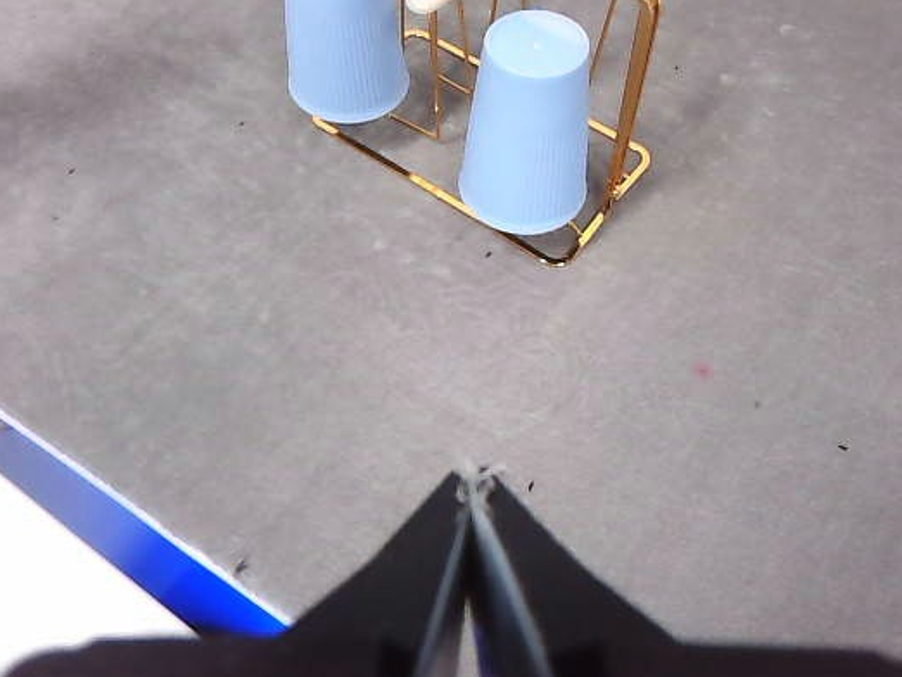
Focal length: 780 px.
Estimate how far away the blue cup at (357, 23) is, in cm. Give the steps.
True size ~ 6.6 cm
Opposite edges: (287, 27), (398, 21)
Apparent size = sqrt((398 - 287)**2 + (27 - 21)**2) = 111 px
Depth = focal length * true size / apparent size = 780 * 6.6 / 111 = 46.4 cm
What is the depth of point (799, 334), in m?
0.496
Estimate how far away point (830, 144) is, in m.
0.576
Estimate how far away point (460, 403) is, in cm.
46.6
